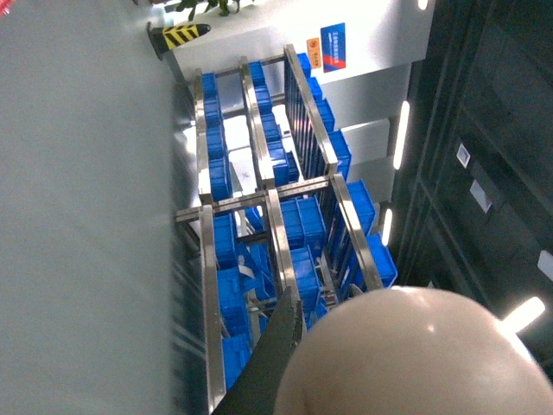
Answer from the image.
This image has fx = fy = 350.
real distance the spot at pixel x=333, y=368 to the spot at pixel x=318, y=362: 0.5 cm
the spot at pixel x=420, y=391 camera range: 7.3 cm
depth reading for the spot at pixel x=322, y=356: 8.6 cm
depth of the spot at pixel x=333, y=368: 8.2 cm
the spot at pixel x=239, y=400 distance from lens: 8.0 cm
depth reading for the spot at pixel x=378, y=393: 7.4 cm
